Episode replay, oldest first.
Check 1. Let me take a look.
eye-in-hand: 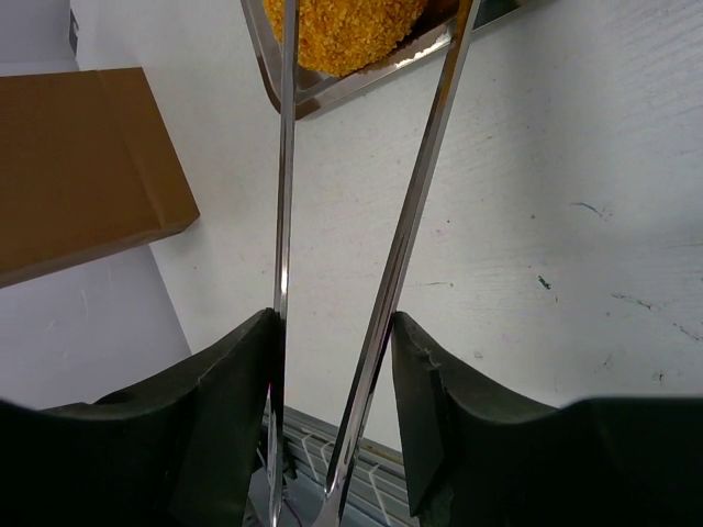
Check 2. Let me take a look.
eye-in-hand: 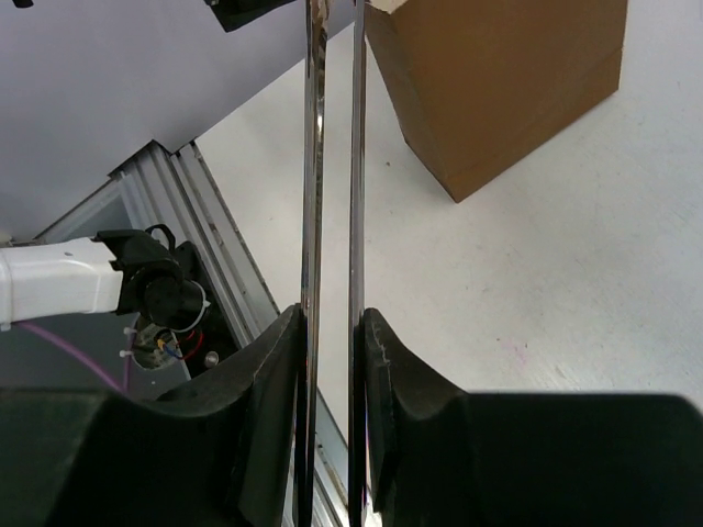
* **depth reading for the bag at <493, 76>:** 35.6 cm
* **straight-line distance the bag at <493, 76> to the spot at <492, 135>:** 7.1 cm
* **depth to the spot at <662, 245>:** 40.0 cm
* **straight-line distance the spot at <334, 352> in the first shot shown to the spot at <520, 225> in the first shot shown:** 24.7 cm
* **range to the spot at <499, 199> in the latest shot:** 47.0 cm
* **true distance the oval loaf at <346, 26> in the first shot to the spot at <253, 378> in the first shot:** 17.2 cm
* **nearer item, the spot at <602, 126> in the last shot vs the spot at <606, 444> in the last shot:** the spot at <606, 444> in the last shot
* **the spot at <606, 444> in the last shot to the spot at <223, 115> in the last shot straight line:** 77.0 cm
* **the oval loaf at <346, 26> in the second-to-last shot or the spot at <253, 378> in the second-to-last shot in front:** the spot at <253, 378> in the second-to-last shot
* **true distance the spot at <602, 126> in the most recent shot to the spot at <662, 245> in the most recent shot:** 14.5 cm
